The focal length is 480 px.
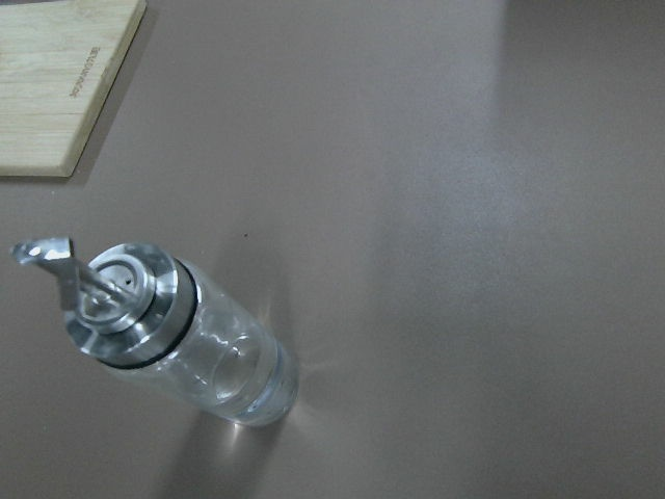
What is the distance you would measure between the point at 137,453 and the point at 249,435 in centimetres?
8.2

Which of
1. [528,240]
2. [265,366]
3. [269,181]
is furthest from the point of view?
[269,181]

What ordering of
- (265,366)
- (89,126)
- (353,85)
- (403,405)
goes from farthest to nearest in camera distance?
(89,126)
(353,85)
(403,405)
(265,366)

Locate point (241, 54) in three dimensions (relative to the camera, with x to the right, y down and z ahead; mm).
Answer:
(-94, -198, 492)

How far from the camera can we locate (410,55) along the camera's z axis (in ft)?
1.466

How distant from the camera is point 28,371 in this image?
0.381 m

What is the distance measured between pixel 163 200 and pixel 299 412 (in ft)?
0.742

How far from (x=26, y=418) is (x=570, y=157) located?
0.462 meters

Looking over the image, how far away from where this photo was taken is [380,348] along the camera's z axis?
33.5 centimetres

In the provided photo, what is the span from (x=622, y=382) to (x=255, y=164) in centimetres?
32.2

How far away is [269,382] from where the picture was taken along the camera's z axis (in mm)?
286

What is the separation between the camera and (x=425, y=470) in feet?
0.977

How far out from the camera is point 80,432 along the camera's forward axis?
35.0 cm

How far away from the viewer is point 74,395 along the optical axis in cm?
36.4

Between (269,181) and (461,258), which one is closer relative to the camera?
(461,258)

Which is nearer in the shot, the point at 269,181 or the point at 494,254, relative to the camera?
the point at 494,254

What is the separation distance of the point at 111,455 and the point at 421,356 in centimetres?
22.9

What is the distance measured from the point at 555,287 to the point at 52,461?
14.86 inches

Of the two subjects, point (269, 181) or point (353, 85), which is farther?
point (353, 85)

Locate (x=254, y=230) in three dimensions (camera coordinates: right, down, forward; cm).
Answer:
(-6.6, -1.5, 39.7)

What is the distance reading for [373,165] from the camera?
40.2 centimetres

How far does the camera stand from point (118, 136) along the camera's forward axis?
1.558 feet

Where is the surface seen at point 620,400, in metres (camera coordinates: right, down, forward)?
(0.176, 0.094, 0.294)
